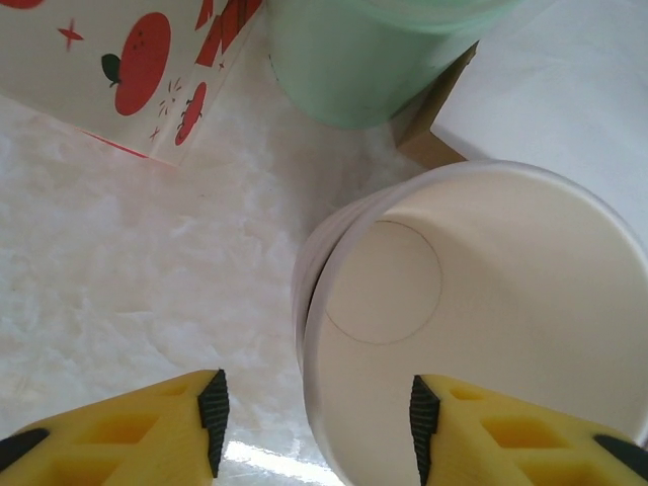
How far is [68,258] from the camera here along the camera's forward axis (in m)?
0.249

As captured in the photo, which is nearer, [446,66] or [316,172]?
[446,66]

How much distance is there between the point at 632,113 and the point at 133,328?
33.4cm

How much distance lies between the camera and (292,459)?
0.892ft

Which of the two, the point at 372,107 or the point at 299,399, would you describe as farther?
the point at 299,399

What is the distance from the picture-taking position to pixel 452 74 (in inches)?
8.92

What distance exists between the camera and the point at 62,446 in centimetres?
6.0

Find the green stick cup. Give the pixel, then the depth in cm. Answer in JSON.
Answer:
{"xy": [354, 61], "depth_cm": 15.7}

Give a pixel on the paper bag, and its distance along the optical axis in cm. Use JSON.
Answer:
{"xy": [122, 71], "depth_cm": 13.2}

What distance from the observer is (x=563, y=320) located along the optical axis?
0.406 ft

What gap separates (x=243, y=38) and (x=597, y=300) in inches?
9.19

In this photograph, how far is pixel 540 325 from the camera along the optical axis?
5.27 inches

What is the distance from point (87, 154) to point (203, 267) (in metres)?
0.100

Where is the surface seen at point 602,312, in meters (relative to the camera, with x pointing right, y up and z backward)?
(0.079, -0.018, -0.109)

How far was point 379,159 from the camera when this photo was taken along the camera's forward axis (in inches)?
10.33

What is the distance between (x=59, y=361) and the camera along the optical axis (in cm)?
25.3

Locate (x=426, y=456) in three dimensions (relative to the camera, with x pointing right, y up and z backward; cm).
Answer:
(2.3, -4.4, -8.4)

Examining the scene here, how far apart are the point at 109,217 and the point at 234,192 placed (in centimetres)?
8.0

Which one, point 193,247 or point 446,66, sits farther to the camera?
point 193,247
